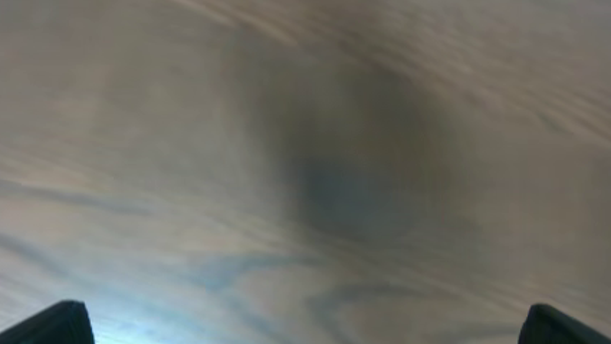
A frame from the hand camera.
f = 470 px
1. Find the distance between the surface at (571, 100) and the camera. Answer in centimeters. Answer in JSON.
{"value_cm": 46.2}
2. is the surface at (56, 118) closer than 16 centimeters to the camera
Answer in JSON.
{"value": false}
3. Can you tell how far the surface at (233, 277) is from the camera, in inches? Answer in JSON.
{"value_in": 14.7}
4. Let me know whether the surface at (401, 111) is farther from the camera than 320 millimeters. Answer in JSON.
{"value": true}
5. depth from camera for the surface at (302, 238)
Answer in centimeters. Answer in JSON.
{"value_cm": 39.0}
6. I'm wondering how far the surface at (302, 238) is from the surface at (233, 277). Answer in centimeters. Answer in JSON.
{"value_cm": 6.4}
